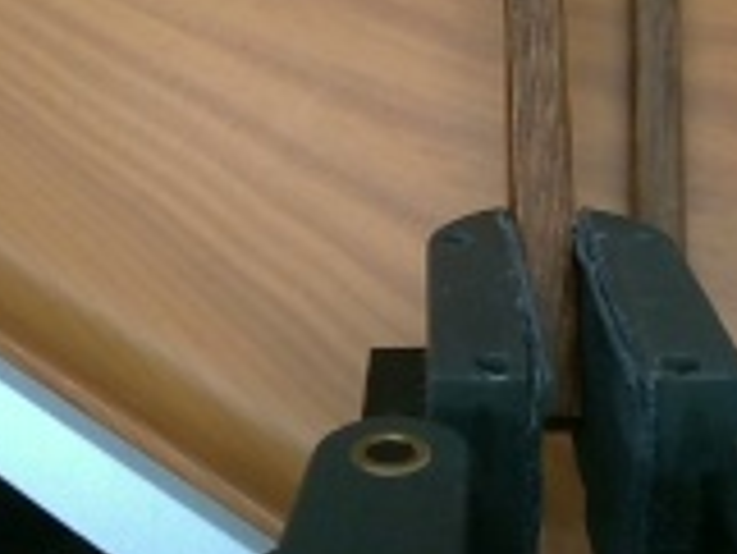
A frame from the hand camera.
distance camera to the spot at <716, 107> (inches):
5.1
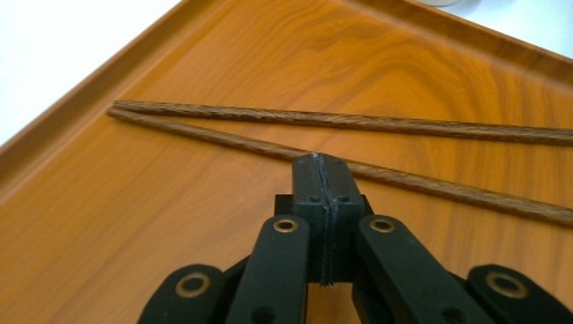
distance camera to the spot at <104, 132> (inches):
5.3
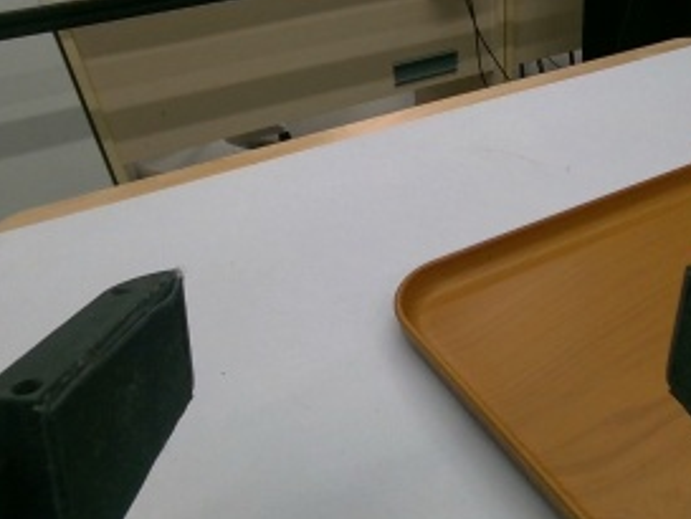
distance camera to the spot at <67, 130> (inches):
48.4
